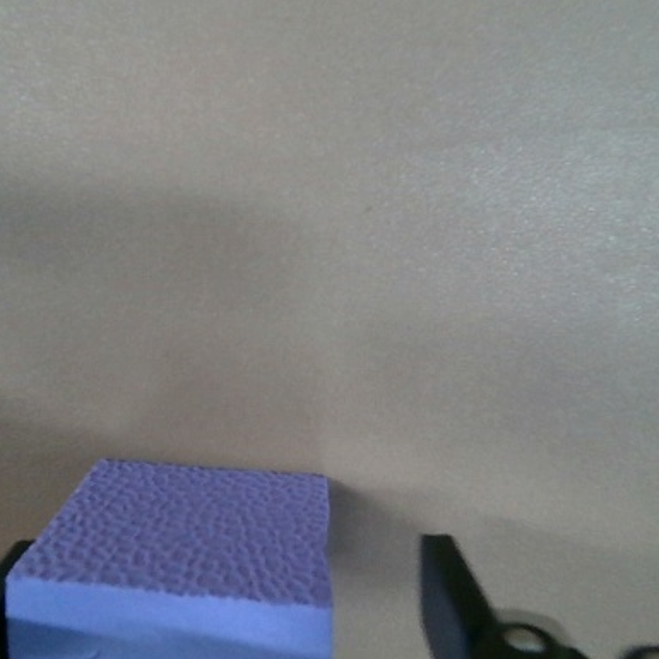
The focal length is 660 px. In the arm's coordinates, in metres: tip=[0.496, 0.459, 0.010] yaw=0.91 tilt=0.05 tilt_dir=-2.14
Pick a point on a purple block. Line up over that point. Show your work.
Purple block: pixel (170, 594)
Spot straight below the gripper: (235, 552)
Offset right in the picture ~ -0.006 m
Offset up in the picture ~ 0.017 m (as if seen from straight overhead; perspective puts the point's pixel below the landing spot)
Picture right, in the arm's axes = (cos(yaw), sin(yaw)) = (cos(0.91), sin(0.91)) = (0.614, 0.790)
Picture up, in the arm's axes = (-sin(yaw), cos(yaw)) = (-0.790, 0.614)
Move = offset right * picture right + offset up * picture up = -0.006 * (0.614, 0.790) + 0.017 * (-0.790, 0.614) = (-0.017, 0.006) m
Goal = tip + move = (0.496, 0.459) + (-0.017, 0.006) = (0.479, 0.465) m
Distance to move = sqrt((-0.017)**2 + 0.006**2) = 0.018 m
Lined up to begin with (within 0.02 m)? 0.018 < 0.02, so yes
